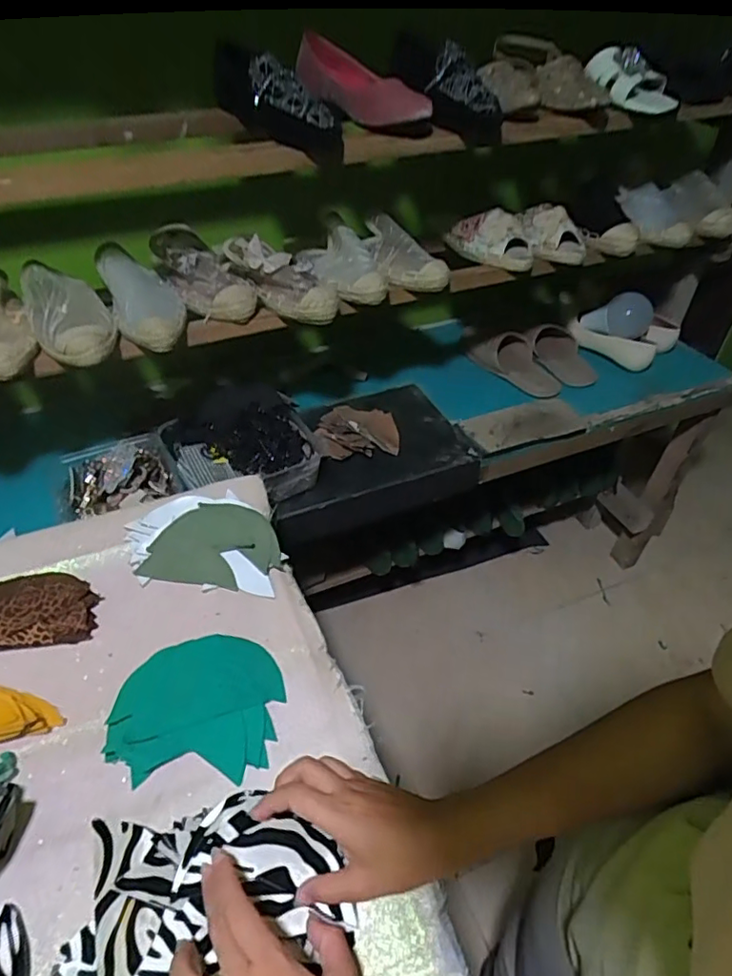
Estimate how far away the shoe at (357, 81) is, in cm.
73.3
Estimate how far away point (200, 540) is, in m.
0.60
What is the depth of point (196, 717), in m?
0.48
